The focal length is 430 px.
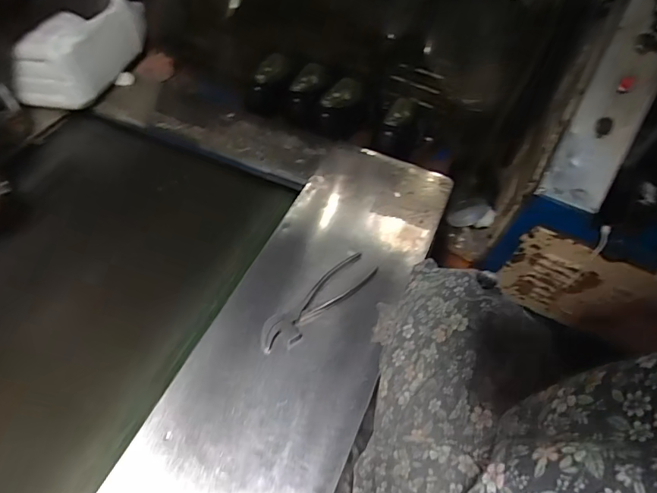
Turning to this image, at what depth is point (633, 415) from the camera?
25.2 cm

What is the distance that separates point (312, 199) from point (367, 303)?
0.205 meters

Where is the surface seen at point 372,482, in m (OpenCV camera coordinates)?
(0.049, 0.268, 0.483)

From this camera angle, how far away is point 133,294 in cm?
76.4

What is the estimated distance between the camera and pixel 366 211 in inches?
27.69

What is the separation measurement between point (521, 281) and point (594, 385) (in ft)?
3.075

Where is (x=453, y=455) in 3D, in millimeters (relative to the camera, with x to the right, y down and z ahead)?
(122, 204, 416)

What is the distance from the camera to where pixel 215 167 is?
0.751 metres

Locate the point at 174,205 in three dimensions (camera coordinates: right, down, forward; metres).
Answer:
(-0.266, -0.072, 0.739)

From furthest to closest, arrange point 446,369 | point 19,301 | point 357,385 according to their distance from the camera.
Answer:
1. point 19,301
2. point 357,385
3. point 446,369

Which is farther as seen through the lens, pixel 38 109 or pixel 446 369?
pixel 38 109

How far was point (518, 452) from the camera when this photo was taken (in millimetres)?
269

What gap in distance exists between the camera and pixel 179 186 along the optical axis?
0.735 metres

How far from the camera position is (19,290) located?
700mm

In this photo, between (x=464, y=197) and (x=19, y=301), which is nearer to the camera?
(x=19, y=301)

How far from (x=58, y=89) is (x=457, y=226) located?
39.81 inches

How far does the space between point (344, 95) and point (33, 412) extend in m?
0.788

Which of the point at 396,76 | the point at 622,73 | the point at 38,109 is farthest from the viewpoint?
the point at 396,76

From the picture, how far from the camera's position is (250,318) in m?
0.557

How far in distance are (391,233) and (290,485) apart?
38.1 centimetres

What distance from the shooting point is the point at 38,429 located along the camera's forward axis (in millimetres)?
701

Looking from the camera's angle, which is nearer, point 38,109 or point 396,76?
point 38,109

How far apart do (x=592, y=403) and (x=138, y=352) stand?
721 mm
